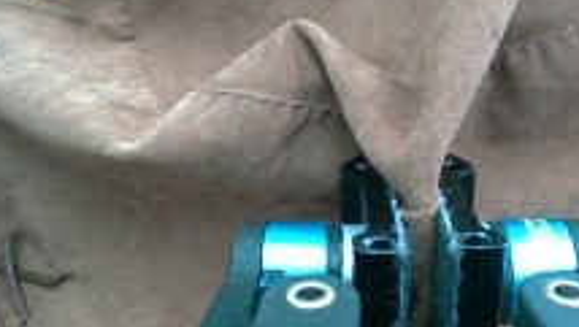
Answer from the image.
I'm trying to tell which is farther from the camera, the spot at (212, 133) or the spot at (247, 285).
The spot at (212, 133).
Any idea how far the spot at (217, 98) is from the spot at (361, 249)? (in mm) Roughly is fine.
Around 74mm.
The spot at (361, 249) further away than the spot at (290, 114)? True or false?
False.
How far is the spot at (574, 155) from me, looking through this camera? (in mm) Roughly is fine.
Around 148mm.
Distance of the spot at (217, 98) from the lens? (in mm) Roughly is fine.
Around 145mm.
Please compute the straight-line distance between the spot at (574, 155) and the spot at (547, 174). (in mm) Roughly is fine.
Around 10mm.
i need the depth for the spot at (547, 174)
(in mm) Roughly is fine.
Around 147mm.
